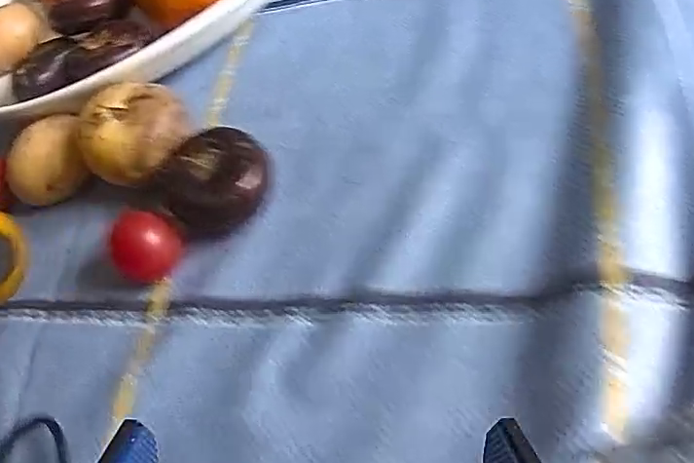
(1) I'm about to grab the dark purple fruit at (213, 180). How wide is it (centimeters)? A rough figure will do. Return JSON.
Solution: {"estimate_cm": 4}
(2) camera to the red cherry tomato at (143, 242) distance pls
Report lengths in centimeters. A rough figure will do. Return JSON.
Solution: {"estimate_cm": 20}
